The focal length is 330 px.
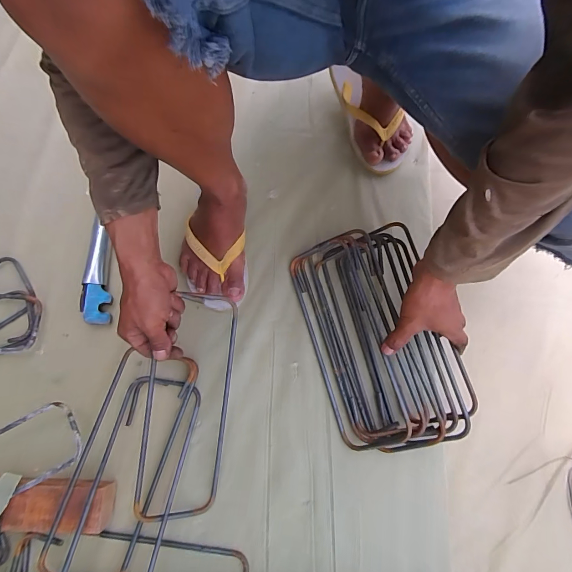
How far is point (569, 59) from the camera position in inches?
10.96

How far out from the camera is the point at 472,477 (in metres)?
0.46

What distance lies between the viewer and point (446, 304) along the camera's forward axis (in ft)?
1.30

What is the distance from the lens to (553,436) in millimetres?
479

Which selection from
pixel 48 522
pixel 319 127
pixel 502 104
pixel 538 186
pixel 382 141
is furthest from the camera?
pixel 319 127

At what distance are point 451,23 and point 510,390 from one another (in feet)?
1.58

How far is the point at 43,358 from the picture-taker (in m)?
0.51

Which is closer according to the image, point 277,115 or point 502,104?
point 502,104

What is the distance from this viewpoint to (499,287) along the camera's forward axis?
537 mm

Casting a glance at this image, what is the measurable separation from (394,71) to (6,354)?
65.7 cm

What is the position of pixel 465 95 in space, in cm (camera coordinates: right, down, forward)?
(18.9, -20.0, 35.3)

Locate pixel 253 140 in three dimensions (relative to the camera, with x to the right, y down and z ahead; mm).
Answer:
(-60, -267, 614)

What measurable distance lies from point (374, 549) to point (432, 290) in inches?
14.00

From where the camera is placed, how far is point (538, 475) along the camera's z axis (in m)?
0.46

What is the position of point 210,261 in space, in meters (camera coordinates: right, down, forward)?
(-0.115, -0.037, 0.508)

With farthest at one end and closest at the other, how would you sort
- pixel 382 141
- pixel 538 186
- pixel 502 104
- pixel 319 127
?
pixel 319 127 → pixel 382 141 → pixel 502 104 → pixel 538 186

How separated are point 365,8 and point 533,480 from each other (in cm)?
63.9

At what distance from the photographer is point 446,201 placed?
0.60 metres

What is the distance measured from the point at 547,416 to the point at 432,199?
39.0 centimetres

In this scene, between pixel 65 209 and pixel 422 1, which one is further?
pixel 65 209

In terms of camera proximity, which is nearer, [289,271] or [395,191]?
[289,271]

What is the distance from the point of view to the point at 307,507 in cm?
44.8

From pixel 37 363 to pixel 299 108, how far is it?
0.65 meters
